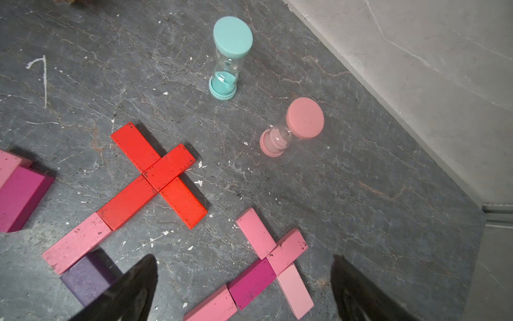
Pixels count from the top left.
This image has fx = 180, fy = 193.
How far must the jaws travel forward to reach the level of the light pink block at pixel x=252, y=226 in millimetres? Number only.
119
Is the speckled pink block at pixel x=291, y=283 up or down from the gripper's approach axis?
down
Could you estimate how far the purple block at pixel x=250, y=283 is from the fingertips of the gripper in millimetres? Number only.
167
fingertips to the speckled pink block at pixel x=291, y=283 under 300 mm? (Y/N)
Y
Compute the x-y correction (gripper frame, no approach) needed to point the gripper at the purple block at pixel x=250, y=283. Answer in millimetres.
right by 3 and down by 148
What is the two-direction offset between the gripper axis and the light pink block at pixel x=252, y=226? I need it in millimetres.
right by 5 and down by 96
